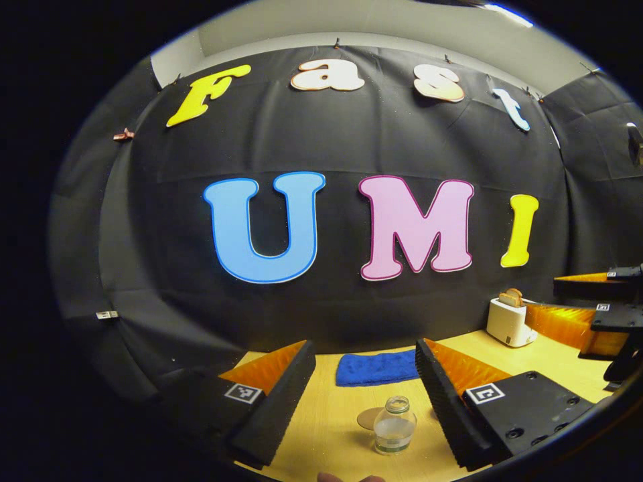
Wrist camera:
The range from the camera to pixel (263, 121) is 21.3 inches.
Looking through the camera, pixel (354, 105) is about 20.9 inches away.
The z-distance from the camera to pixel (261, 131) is 21.4 inches.
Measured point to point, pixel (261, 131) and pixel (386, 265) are 22.3 inches apart.
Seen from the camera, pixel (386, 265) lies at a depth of 21.3 inches.
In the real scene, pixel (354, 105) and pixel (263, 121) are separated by 11.1 inches, point to point.
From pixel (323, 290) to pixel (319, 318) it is 4.1 inches.
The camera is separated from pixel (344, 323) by 22.8 inches.
